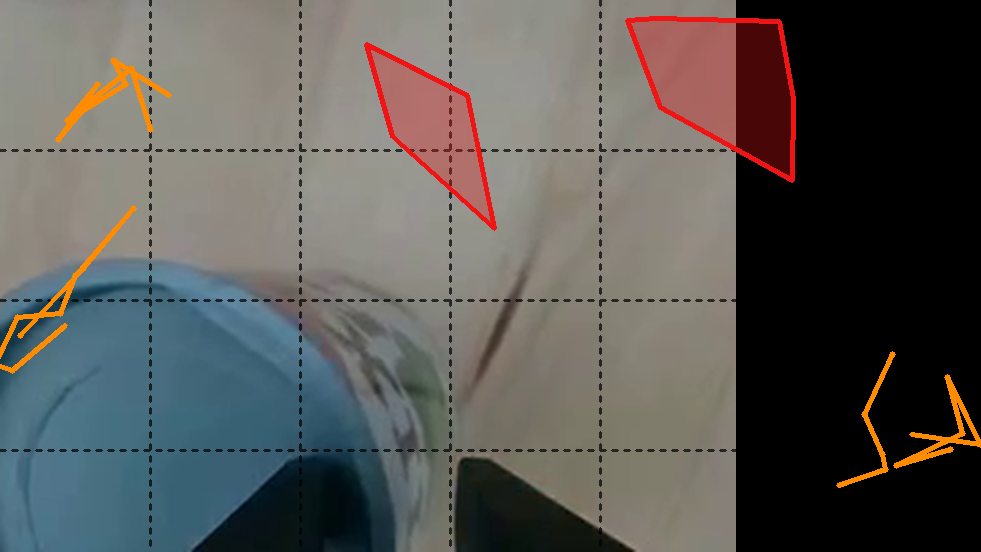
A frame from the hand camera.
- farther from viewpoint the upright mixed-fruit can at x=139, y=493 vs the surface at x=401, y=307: The surface at x=401, y=307.
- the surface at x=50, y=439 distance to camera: 4 inches.
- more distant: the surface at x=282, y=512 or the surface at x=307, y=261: The surface at x=307, y=261.
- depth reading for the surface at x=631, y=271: 7 inches.
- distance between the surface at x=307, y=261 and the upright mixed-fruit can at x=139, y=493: 3 inches.
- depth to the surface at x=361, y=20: 7 inches.
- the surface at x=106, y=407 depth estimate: 4 inches.
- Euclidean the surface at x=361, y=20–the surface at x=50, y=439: 4 inches.
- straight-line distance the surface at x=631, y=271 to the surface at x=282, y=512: 4 inches.
